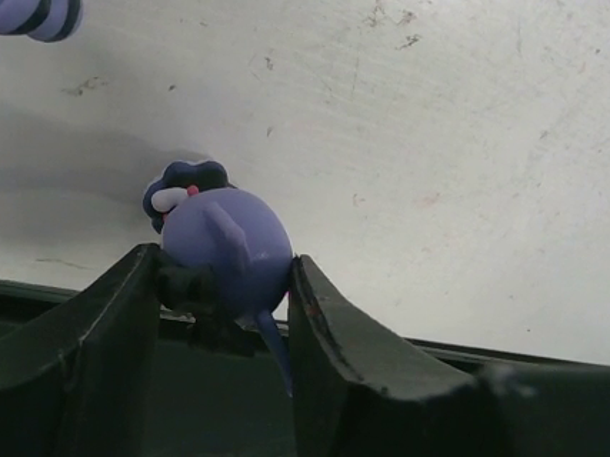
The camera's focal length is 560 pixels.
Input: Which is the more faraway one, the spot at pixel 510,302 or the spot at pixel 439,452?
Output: The spot at pixel 510,302 is further away.
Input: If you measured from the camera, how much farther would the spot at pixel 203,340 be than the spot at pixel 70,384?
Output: My estimate is 8.0 centimeters.
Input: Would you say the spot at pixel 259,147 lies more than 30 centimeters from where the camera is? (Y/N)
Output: N.
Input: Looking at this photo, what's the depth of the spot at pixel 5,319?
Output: About 17.1 centimeters from the camera.
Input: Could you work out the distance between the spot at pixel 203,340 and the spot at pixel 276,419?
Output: Approximately 13.5 centimeters.
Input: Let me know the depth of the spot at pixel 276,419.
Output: Depth: 26.0 centimeters.
